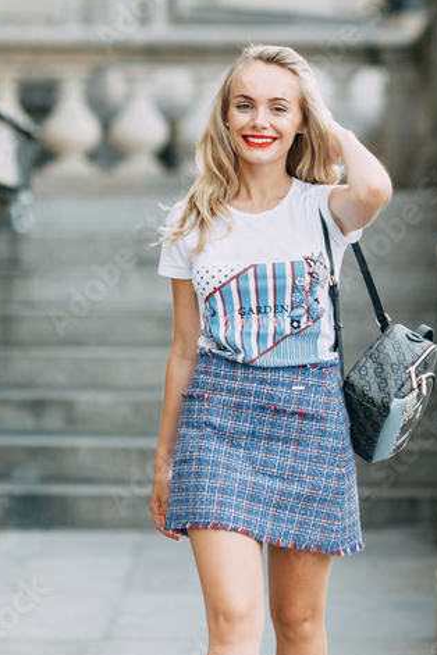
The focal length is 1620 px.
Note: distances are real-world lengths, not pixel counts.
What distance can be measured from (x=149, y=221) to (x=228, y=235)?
5840 mm

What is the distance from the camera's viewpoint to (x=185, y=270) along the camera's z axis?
377 cm

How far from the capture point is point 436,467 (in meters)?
7.99

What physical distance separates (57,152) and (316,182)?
6.81 metres

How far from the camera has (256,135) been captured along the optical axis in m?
3.68

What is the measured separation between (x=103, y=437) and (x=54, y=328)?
84 centimetres

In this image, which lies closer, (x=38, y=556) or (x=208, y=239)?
(x=208, y=239)

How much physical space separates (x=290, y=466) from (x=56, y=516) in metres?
4.52

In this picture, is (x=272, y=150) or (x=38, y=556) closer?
(x=272, y=150)

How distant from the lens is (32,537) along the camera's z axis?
7.85m

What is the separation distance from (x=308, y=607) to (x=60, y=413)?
4771 mm

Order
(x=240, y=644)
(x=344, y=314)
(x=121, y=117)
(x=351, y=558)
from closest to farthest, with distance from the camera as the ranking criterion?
1. (x=240, y=644)
2. (x=351, y=558)
3. (x=344, y=314)
4. (x=121, y=117)

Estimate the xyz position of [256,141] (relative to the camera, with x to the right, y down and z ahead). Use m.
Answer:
(0.09, -0.43, 3.69)

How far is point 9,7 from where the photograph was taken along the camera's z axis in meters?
13.2

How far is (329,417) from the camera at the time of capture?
3707 mm

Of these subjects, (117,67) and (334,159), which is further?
(117,67)

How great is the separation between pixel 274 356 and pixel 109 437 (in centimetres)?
478

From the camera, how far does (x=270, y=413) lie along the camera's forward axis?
144 inches

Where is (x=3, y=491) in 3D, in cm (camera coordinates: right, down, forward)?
(-105, 80, 801)

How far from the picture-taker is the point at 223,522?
3575 mm

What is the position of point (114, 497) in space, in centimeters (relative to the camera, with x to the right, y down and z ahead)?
(-51, 83, 800)

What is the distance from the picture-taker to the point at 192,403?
145 inches

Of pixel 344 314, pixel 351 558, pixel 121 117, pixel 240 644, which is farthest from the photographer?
pixel 121 117
